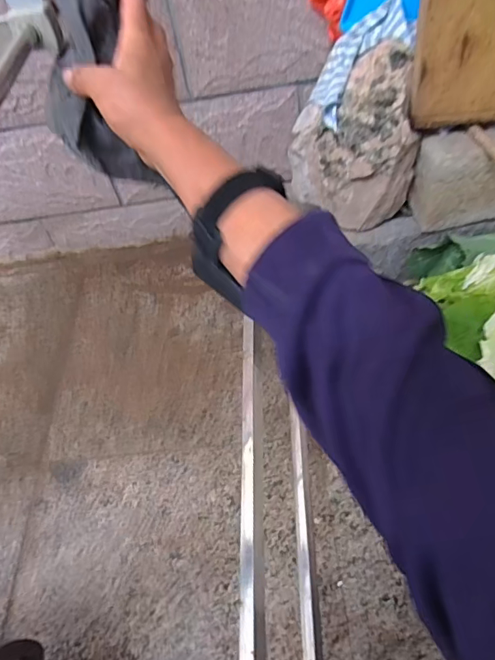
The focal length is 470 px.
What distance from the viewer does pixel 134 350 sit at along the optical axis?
971 millimetres

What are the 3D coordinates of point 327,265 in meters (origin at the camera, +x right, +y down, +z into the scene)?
(0.041, -0.033, 0.243)

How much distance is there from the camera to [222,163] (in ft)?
1.012

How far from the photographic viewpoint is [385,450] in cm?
18.7

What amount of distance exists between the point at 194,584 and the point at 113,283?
66.3 centimetres

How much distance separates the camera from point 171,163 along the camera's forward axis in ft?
1.044

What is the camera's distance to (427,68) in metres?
0.638

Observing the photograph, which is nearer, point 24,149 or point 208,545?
point 208,545

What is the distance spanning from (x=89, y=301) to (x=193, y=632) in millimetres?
691

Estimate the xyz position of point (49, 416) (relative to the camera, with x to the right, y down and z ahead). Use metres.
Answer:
(-0.377, 0.164, 0.901)

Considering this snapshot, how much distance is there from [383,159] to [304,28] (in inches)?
11.13

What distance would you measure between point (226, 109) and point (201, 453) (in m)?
0.626

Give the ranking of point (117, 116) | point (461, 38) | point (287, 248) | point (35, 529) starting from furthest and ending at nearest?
point (35, 529) > point (461, 38) > point (117, 116) > point (287, 248)

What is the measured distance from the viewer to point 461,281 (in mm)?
646

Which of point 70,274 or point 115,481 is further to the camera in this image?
point 70,274

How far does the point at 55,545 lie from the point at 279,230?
2.323 ft

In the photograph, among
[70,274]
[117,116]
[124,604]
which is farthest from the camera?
[70,274]

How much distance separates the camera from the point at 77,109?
398 mm

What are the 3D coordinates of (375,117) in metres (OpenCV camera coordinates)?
(0.180, -0.299, 0.670)

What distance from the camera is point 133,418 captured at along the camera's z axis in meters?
0.875

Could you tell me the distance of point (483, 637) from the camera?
0.474ft

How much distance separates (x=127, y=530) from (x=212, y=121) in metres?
0.739

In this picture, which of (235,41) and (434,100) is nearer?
(434,100)
